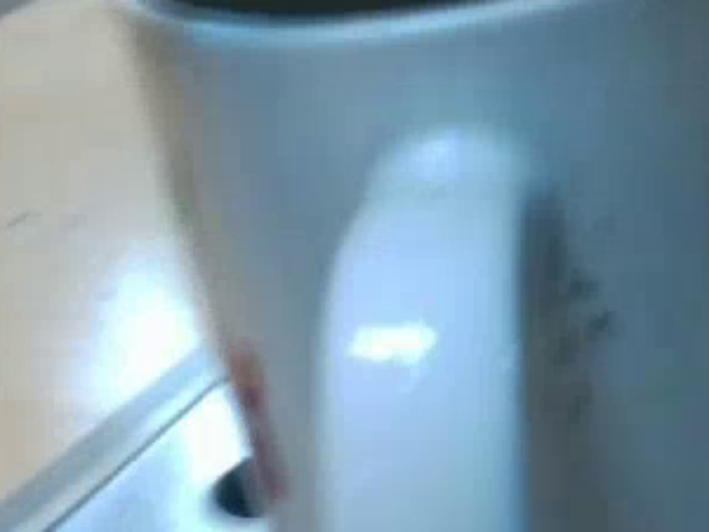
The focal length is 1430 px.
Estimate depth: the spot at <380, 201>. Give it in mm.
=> I'd say 131 mm.
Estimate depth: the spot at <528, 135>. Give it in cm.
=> The depth is 13.4 cm.
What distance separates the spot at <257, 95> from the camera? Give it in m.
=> The camera is 0.140 m from the spot at <257, 95>.
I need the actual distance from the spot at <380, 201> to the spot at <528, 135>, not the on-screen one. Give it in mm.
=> About 15 mm.
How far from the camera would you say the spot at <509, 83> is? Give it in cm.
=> Around 13.2 cm.
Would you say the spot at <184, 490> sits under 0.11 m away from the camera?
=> no
